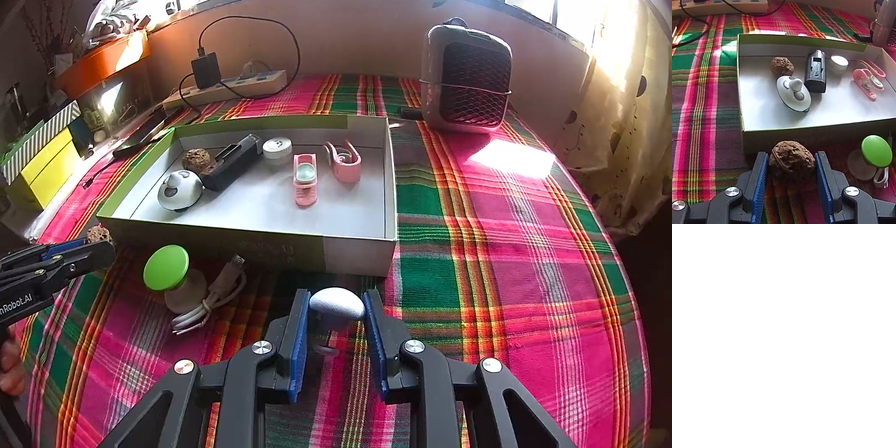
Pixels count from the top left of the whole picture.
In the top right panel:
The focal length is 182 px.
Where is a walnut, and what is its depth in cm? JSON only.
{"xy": [781, 67], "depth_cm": 20.1}
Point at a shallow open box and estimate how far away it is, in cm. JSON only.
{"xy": [820, 130], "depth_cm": 14.4}
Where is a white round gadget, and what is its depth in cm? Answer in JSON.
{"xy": [793, 93], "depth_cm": 17.9}
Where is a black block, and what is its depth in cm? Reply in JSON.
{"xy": [816, 71], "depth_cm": 21.0}
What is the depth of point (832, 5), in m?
0.50
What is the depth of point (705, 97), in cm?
18.4
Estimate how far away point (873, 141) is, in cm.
14.8
